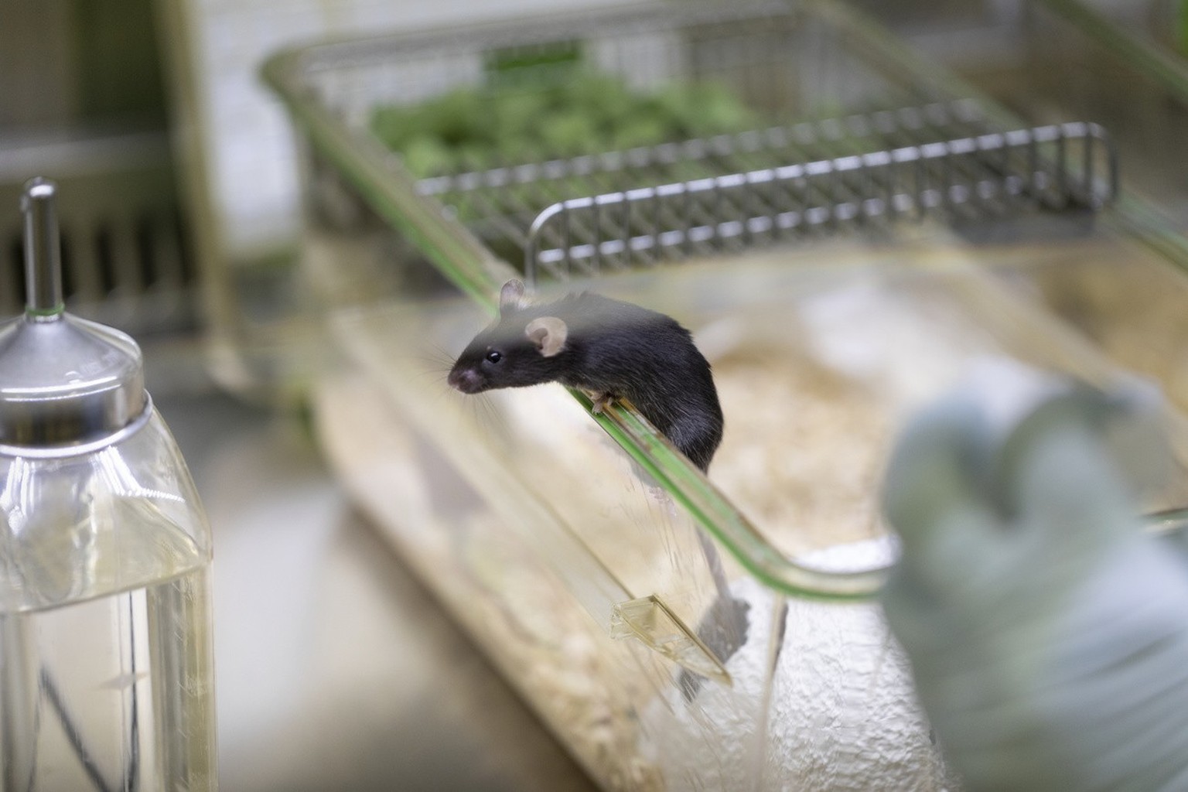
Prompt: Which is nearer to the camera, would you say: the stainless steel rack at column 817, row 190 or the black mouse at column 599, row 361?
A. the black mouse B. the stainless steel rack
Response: A

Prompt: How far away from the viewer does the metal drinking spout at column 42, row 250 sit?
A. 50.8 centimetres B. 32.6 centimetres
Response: A

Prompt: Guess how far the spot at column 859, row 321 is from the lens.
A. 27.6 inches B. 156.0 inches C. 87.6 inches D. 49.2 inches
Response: A

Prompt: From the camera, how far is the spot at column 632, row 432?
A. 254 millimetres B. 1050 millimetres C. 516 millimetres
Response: C

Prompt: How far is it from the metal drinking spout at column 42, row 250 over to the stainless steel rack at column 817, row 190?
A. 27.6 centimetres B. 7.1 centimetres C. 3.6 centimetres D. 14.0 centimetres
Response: A

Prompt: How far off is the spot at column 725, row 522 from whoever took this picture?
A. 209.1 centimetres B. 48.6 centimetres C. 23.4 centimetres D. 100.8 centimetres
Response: B

